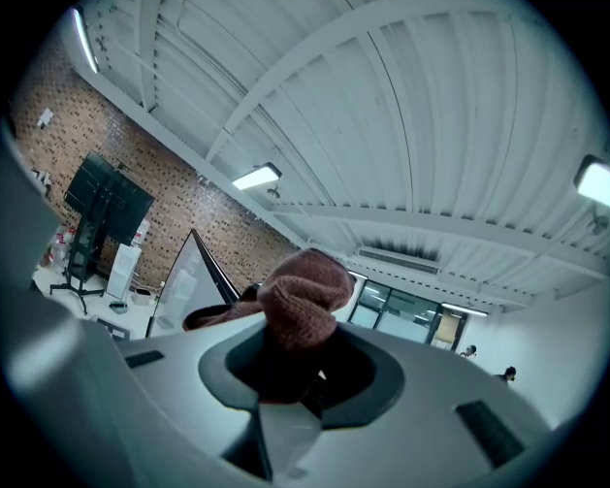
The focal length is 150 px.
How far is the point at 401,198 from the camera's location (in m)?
1.302

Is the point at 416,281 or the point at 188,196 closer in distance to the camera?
the point at 188,196

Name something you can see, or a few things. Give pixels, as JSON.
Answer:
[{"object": "bunched cloth", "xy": [299, 294]}]

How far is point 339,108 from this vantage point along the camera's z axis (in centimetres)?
78.2

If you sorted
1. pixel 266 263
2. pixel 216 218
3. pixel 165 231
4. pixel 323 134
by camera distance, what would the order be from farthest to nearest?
pixel 266 263, pixel 216 218, pixel 165 231, pixel 323 134

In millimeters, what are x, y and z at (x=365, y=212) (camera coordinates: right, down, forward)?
(749, -384, 1721)

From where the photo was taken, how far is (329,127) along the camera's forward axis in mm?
976

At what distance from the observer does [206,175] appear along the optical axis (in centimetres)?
208.3

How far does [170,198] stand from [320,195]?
241.0cm

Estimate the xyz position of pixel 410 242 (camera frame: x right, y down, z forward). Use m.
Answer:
(1.574, -0.023, 1.908)

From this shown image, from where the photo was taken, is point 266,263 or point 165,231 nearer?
point 165,231

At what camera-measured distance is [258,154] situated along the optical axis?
5.604ft

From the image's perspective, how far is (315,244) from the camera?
3.807 meters

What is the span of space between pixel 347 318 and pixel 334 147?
4797 mm

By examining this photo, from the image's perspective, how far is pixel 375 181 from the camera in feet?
4.232

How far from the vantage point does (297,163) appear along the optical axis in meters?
1.582

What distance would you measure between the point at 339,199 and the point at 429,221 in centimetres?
110.0

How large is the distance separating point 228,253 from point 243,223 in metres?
0.683
